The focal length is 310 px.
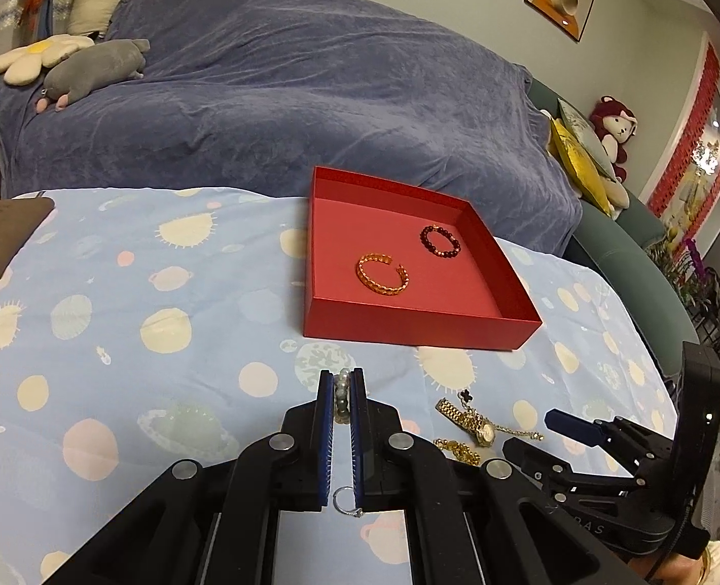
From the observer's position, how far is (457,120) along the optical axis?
1.070 meters

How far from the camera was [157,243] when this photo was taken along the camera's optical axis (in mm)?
278

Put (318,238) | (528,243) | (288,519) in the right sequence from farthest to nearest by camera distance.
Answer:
(528,243)
(318,238)
(288,519)

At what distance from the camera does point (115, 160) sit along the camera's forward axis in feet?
1.974

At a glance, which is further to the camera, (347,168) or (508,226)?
(508,226)

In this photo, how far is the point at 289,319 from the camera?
26.8 cm

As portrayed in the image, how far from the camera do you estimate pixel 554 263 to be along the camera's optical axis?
0.540 meters

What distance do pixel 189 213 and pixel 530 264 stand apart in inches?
20.93

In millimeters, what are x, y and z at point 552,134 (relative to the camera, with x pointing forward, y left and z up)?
(1227, -985, 806)

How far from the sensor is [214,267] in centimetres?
28.2

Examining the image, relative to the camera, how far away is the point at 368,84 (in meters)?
0.977

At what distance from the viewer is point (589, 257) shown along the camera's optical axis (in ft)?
3.240

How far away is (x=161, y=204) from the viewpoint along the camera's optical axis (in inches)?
12.54

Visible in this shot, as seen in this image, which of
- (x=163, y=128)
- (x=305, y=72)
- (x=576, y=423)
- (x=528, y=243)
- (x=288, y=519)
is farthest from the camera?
(x=528, y=243)

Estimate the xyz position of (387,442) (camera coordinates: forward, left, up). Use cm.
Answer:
(7.5, -0.8, -3.9)

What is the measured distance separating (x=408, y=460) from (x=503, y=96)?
5.384 ft

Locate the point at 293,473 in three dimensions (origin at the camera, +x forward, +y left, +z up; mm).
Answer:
(67, 16, -44)

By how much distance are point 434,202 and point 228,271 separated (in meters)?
0.310

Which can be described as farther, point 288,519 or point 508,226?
point 508,226

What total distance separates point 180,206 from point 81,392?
0.806ft

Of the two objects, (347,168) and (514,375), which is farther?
(347,168)

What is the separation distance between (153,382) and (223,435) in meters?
0.066

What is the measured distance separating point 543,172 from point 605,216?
1.427ft
